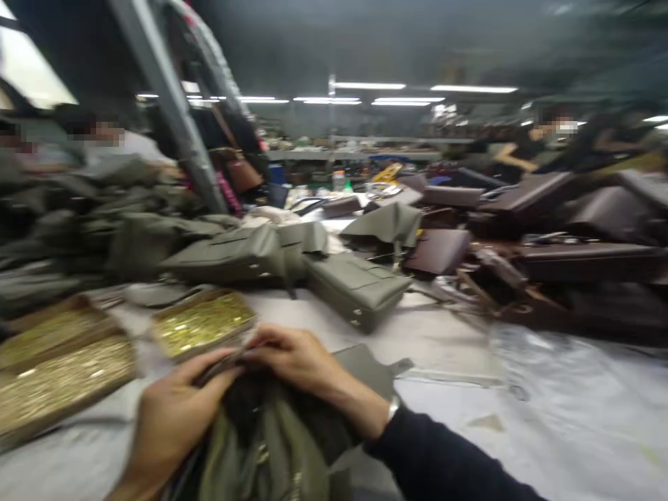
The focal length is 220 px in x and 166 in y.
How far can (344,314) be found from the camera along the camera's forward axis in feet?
1.588

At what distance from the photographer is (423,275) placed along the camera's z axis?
26.11 inches

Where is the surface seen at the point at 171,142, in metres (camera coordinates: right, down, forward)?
(-0.493, -0.434, 0.658)

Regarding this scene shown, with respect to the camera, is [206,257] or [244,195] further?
[244,195]

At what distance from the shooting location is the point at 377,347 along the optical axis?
422 millimetres

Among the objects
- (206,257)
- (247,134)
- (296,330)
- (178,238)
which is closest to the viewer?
(296,330)

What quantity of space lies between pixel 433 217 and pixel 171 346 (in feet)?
2.857

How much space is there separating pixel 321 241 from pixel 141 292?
0.484 metres

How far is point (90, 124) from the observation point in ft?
4.737

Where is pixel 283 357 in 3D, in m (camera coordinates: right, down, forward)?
(-0.060, 0.169, 0.263)

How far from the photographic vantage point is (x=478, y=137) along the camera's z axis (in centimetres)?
208.4

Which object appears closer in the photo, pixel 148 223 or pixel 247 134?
pixel 148 223

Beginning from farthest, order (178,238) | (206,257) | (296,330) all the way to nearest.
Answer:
1. (178,238)
2. (206,257)
3. (296,330)

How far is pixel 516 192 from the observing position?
0.657 m

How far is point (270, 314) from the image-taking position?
51.5cm

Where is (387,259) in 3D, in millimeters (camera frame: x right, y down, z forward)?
(180, 40, 724)

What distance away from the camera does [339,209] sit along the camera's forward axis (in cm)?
103.6

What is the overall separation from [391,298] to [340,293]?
0.365ft

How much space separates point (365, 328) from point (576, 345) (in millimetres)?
398

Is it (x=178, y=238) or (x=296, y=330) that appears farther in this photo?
(x=178, y=238)

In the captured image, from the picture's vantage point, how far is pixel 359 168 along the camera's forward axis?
2.191 meters

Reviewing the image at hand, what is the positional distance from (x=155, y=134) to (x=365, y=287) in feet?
2.853

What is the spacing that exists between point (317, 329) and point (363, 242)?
0.434 m
